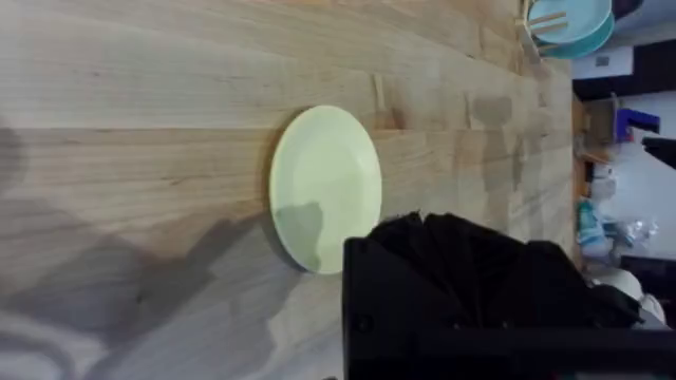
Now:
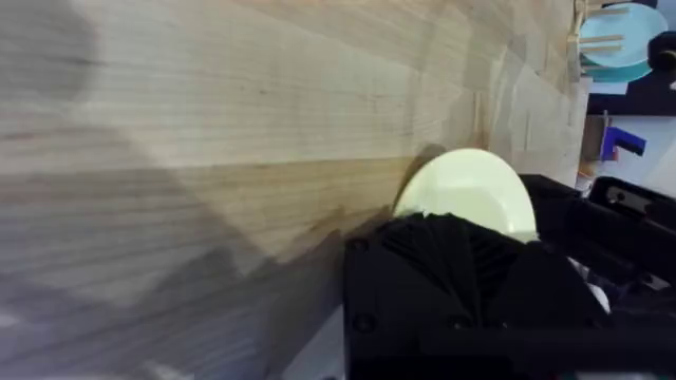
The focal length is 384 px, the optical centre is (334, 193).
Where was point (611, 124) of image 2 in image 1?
[622, 105]
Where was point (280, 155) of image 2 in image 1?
[123, 123]
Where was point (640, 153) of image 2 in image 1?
[656, 131]
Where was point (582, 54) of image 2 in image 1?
[534, 35]
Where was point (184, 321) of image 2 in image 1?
[38, 244]
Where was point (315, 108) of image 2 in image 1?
[157, 86]
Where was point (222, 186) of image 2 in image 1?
[63, 144]
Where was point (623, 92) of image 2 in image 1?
[629, 71]
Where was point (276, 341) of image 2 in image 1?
[144, 273]
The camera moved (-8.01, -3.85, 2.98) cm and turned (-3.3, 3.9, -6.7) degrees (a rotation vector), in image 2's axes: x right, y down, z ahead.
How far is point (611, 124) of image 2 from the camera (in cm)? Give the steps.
In image 1: (622, 105)
Lens distortion: small
Corrected for the turn = (622, 105) rotated by (3.3, -3.9, 6.7) degrees = (595, 118)
Disparity in x = 595 - 611 = -16 px
Pixels from centre = 595 - 334 = 261 px
Depth = (focal length * move right - pixels from centre * move ahead) / disparity = (384 * (-8.01) - 261 * 2.98) / (-16) = (-3075.84 - 777.78) / (-16) = -3853.62 / (-16) = 240.9 cm
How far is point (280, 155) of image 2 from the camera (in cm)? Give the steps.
In image 1: (123, 123)
Lens distortion: small
Corrected for the turn = (123, 123) rotated by (3.3, -3.9, 6.7) degrees = (96, 69)
Disparity in x = 96 - 280 = -184 px
Pixels from centre = 96 - 334 = -238 px
Depth = (focal length * move right - pixels from centre * move ahead) / disparity = (384 * (-8.01) - (-238) * 2.98) / (-184) = (-3075.84 - (-709.24)) / (-184) = -2366.6 / (-184) = 12.9 cm
